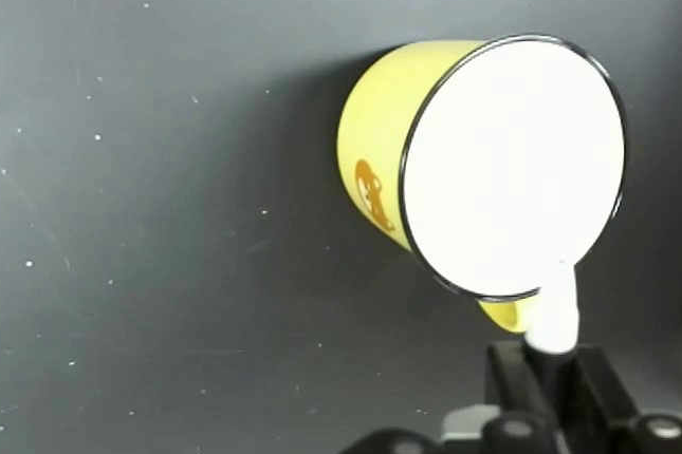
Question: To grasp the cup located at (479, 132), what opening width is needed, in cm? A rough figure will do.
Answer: My estimate is 11 cm.

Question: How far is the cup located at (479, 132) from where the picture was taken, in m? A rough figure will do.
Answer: It's about 0.27 m away.

